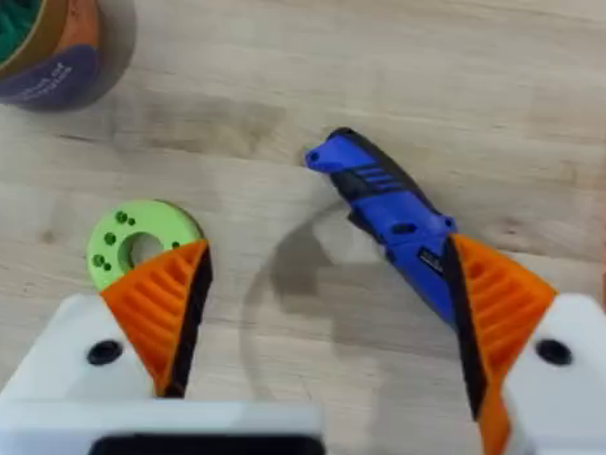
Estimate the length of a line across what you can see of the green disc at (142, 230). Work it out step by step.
Real size ≈ 8.4 cm
Edge pixels: (87, 260), (181, 210)
Size in pixels = √((181 - 87)² + (260 - 210)²) = 106 px
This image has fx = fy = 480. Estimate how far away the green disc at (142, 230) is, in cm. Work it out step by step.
Depth = focal length · real size / size in pixels = 480 · 8.4 / 106 = 38.0 cm
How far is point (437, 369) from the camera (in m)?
0.38
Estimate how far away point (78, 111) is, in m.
0.40
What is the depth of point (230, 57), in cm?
39.2
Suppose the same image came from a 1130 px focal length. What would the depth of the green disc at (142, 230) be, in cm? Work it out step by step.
Depth = focal length · real size / size in pixels = 1130 · 8.4 / 106 = 89.5 cm
